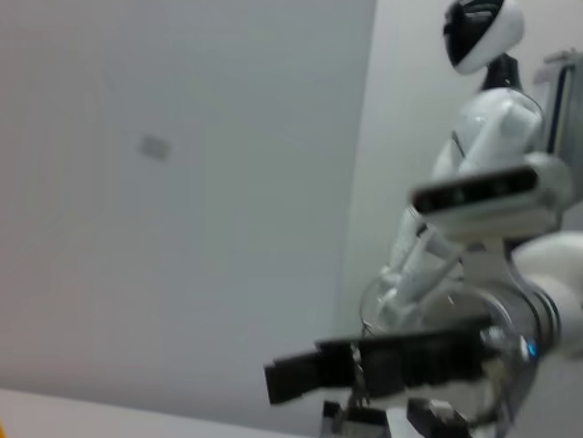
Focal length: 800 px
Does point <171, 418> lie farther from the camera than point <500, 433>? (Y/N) N
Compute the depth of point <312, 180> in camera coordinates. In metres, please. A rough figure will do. 0.81
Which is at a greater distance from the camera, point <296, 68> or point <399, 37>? point <399, 37>
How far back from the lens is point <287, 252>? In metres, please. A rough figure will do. 0.82
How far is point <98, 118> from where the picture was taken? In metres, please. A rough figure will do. 0.81
